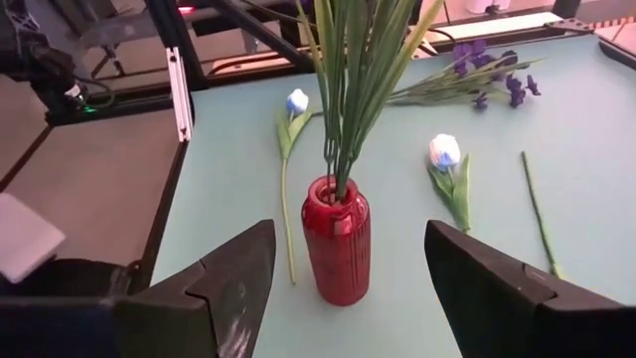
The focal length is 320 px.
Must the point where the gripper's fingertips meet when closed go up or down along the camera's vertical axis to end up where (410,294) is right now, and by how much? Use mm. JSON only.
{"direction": "down", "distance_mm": 91}

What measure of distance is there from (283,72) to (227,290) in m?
0.585

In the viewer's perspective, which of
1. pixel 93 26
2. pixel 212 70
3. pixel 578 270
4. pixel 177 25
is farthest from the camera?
pixel 93 26

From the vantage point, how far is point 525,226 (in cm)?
34.4

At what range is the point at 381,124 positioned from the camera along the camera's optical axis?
0.495 meters

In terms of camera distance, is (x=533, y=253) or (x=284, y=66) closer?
(x=533, y=253)

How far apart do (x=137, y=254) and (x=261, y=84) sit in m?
0.361

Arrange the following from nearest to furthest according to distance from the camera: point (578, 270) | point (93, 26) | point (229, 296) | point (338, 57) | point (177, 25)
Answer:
point (229, 296) < point (338, 57) < point (578, 270) < point (177, 25) < point (93, 26)

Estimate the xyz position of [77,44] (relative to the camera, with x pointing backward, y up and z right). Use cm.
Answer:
(-248.6, 106.1, -192.0)

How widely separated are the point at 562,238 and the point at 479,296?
13.05 inches

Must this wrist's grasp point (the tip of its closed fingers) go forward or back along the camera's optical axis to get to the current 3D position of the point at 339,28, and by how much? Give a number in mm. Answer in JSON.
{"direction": "forward", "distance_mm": 47}

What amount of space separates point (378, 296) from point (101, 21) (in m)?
3.191

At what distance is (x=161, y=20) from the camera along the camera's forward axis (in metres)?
0.490

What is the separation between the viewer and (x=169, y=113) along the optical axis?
24.09 inches

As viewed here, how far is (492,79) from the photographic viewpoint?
20.20 inches

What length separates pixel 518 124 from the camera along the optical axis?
46.3 cm

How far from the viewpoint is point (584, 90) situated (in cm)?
50.2

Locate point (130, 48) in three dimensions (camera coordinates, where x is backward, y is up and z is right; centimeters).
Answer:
(-298.7, 123.6, -179.9)

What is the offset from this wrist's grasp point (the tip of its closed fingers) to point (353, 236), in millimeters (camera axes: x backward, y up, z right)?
(-120, -22, 12)

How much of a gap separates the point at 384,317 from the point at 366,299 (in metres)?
0.023

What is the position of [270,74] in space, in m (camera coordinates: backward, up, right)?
(-0.608, 0.200, -0.097)

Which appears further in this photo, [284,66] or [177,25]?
[284,66]

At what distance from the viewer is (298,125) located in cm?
49.6

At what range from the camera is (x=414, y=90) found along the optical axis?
1.734ft

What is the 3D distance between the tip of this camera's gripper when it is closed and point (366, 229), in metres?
0.132

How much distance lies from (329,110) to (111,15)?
327.1 cm

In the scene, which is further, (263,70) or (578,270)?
(263,70)
